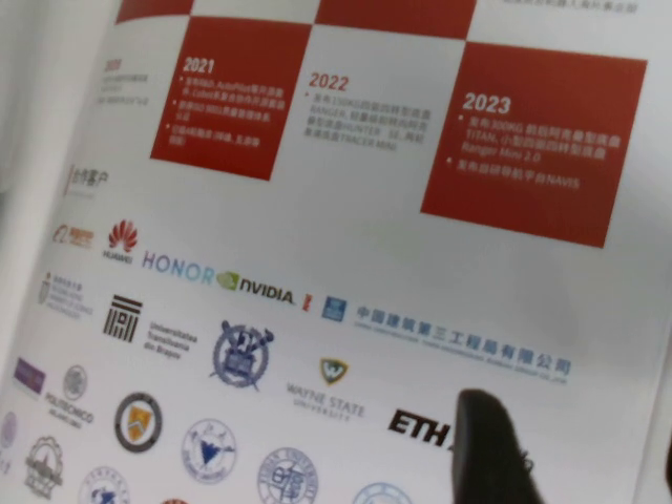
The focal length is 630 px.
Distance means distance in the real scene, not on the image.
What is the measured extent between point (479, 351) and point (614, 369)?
0.03 m

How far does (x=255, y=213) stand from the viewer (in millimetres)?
174

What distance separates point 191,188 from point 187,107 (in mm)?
26

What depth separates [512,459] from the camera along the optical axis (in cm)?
8.9

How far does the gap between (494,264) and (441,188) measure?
23mm

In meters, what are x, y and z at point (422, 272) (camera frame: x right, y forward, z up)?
(0.022, 0.156, -0.002)

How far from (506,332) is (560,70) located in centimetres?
6.4

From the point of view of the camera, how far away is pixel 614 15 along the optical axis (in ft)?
0.50

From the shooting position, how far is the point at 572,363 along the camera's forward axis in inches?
5.59

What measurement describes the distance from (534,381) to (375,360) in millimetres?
37

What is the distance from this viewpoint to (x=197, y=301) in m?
0.18

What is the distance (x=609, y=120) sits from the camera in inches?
5.84

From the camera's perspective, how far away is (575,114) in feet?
0.50

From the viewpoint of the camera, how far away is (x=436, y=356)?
151 millimetres

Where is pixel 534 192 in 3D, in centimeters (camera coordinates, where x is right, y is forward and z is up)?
(4.7, 15.1, 1.7)

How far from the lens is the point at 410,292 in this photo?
0.511 feet

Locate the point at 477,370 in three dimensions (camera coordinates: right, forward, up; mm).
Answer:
(33, 148, -24)

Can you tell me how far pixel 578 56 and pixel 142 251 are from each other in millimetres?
128
